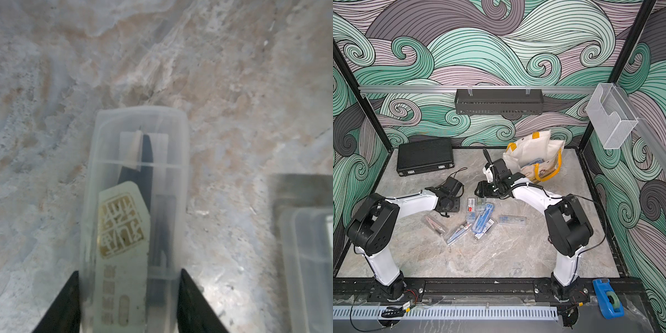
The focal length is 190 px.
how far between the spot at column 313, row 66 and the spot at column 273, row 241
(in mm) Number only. 86
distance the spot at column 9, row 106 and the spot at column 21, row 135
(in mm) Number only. 17
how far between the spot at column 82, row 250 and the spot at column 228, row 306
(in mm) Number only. 82
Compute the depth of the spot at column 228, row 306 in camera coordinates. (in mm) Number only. 106
